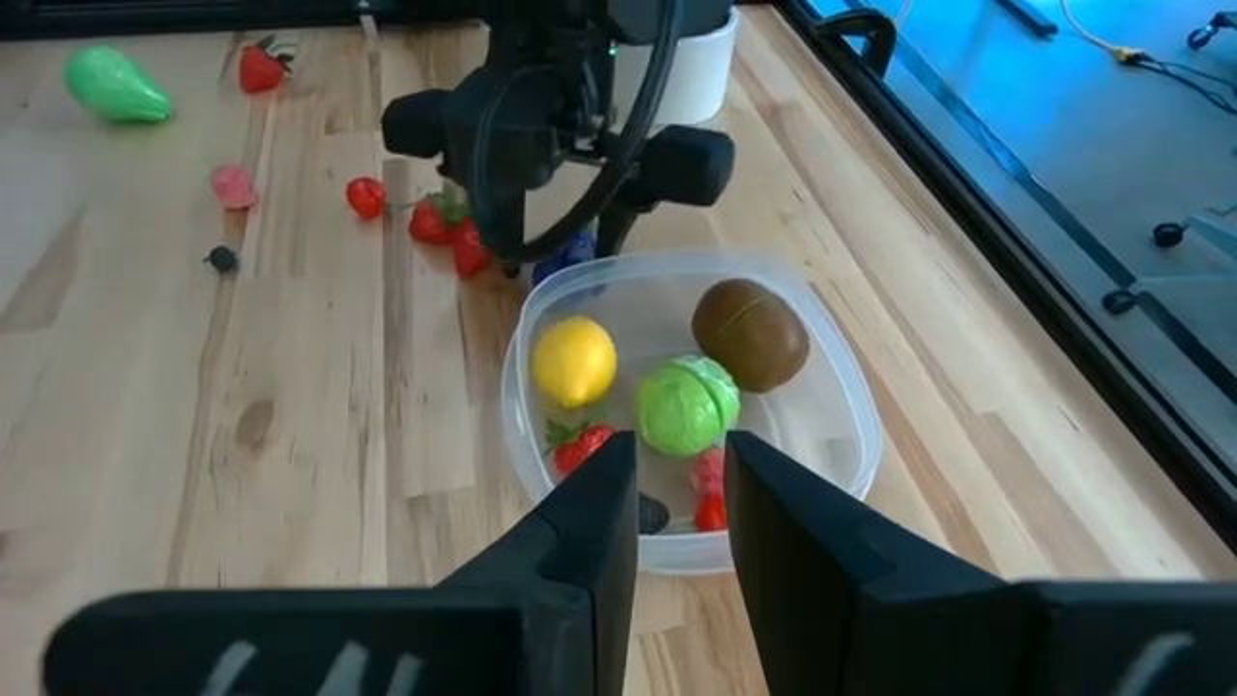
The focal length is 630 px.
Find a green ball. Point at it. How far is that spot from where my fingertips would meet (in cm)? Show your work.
Where the fingertips would meet: pixel (688, 459), depth ≈ 10.9 cm
Green ball: pixel (689, 393), depth ≈ 30.4 cm
Forward = object depth - fingertip depth = 30.4 - 10.9 = 19.5 cm
Right of the fingertips ≈ 1.9 cm
Down from the fingertips ≈ 0.1 cm
Distance = √(forward² + right² + down²) = √(19.5² + 1.9² + 0.1²) = 19.6 cm
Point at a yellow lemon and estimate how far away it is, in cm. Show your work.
Location: (573, 354)
Edges: (545, 392), (606, 330)
Span in pixels = √((606 - 545)² + (392 - 330)²) = 87 px
True span ≈ 4.5 cm
Distance from the camera = focal length × true span / span in pixels = 630 × 4.5 / 87 = 32.6 cm
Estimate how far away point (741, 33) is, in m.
0.645
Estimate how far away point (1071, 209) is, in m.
2.092
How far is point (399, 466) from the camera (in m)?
0.315
